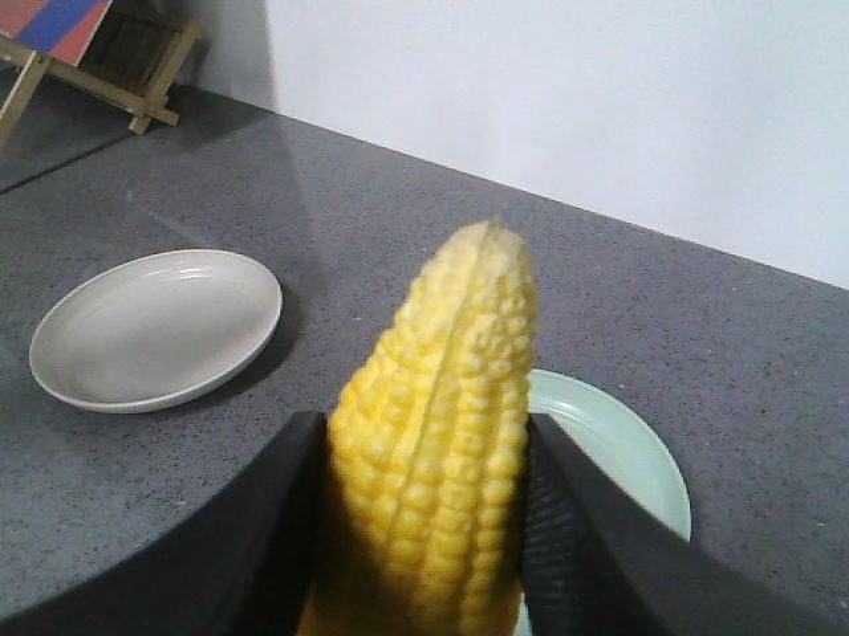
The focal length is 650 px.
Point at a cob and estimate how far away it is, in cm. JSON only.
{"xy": [419, 537], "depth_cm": 9.7}
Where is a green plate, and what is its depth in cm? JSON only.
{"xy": [608, 431], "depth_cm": 43.3}
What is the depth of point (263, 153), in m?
0.849
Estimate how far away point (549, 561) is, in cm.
9.4
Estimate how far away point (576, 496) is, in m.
0.086
